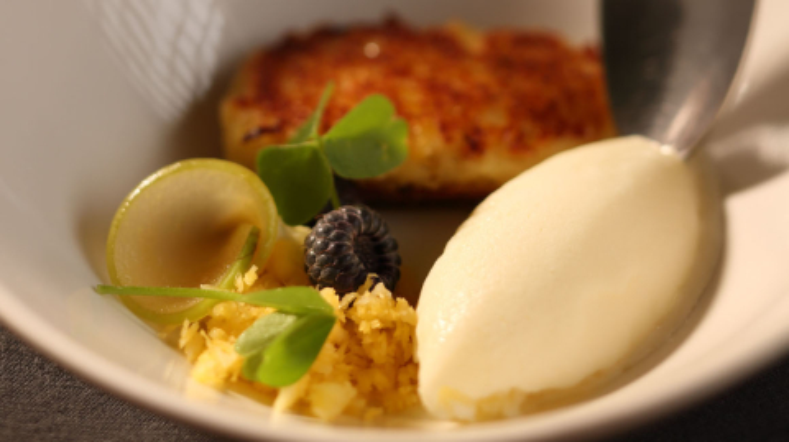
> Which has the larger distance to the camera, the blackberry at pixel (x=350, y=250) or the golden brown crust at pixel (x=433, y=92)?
golden brown crust
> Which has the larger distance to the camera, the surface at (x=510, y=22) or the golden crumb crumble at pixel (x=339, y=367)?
surface at (x=510, y=22)
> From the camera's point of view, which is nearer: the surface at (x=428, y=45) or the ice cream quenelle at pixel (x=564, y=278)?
ice cream quenelle at pixel (x=564, y=278)
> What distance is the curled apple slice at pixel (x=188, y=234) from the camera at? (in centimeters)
19.0
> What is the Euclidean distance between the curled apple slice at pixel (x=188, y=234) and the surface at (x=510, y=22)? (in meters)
0.130
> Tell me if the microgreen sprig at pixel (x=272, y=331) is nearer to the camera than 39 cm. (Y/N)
Y.
